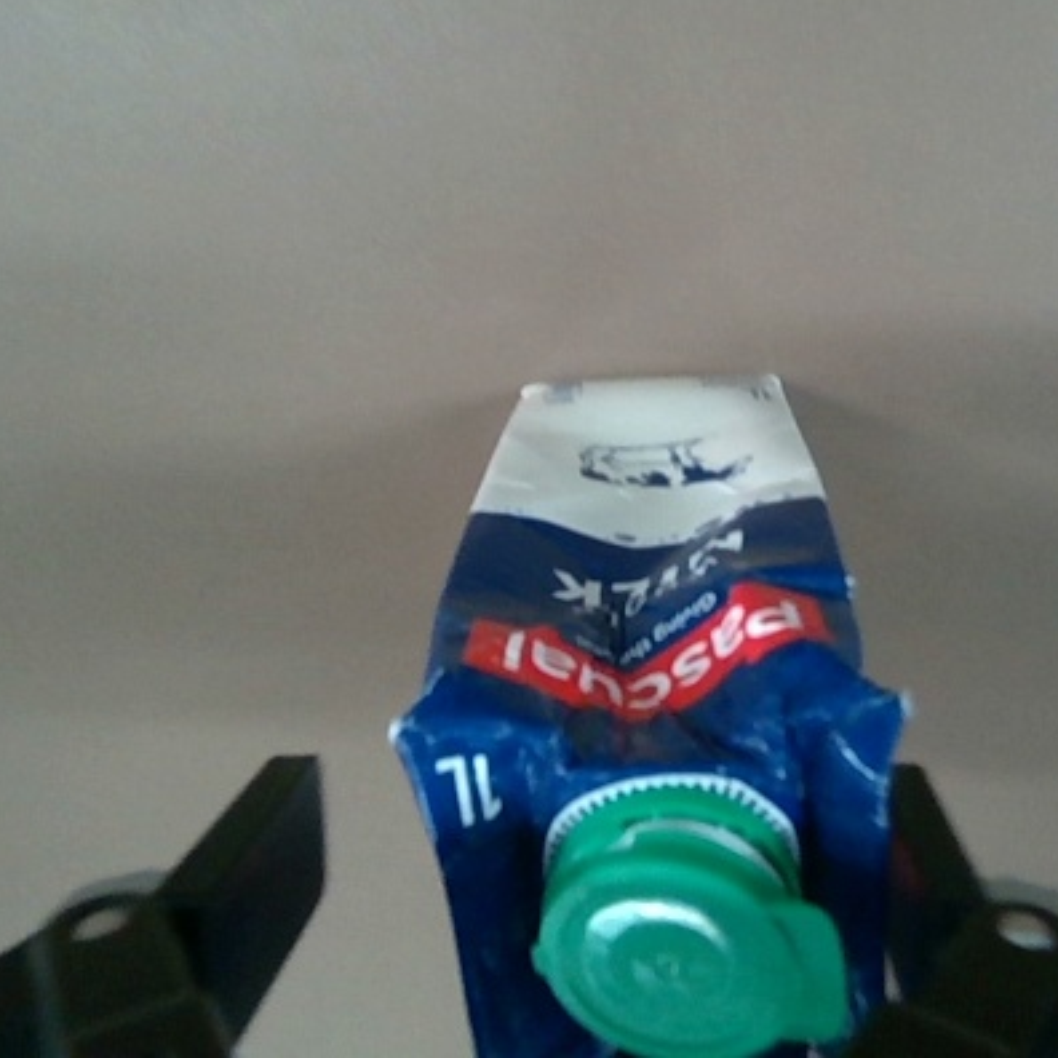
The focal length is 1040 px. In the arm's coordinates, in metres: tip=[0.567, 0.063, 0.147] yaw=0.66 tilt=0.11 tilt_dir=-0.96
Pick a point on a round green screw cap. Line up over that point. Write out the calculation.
Round green screw cap: at (674, 920)
Spot straight below the gripper: (606, 797)
Error right in the image ≈ 0.011 m
Error up in the image ≈ 0.017 m, after correcting for the viewing angle (in raw pixels, the point is below the landing spot)
Image right, in the arm's axes = (cos(yaw), sin(yaw)) = (cos(0.66), sin(0.66)) = (0.790, 0.613)
Image up, in the arm's axes = (-sin(yaw), cos(yaw)) = (-0.613, 0.790)
Move = error right · image right + error up · image up = 0.011 · (0.790, 0.613) + 0.017 · (-0.613, 0.790) = (-0.002, 0.020) m
Goal = tip + move = (0.567, 0.063) + (-0.002, 0.020) = (0.565, 0.083) m
Distance to move = √((-0.002)² + 0.020²) = 0.02010 m
Lined up before moving (within 0.02 m)? 0.02010 ≥ 0.02, so no
